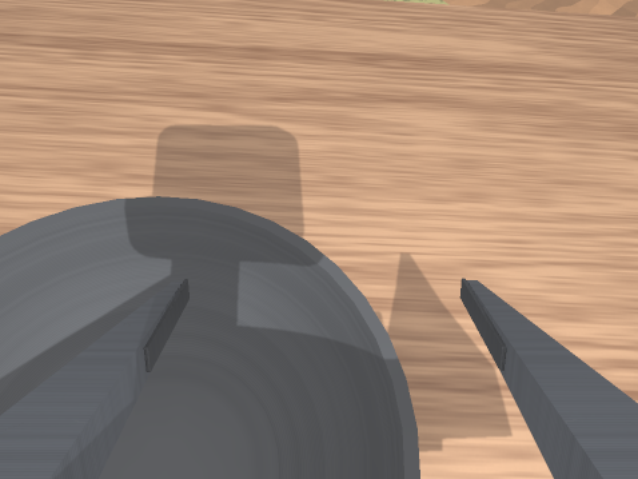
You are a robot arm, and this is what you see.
1. Of the two, the point at (506, 222) and the bowl near (224, 395), which is closest to the camera?
The bowl near (224, 395).
2. Is the point at (58, 267) farther from the camera than the point at (238, 143)?
No.
3. From this vantage point, how far off is the point at (279, 174)?
19.5 cm.
4. Work out whether the point at (200, 318) or the point at (26, 176) is the more distant one.
The point at (26, 176).
